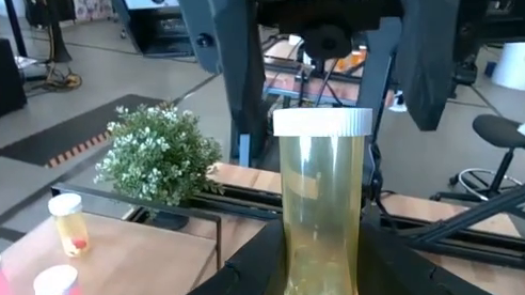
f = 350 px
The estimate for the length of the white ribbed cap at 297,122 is 2.8 cm.
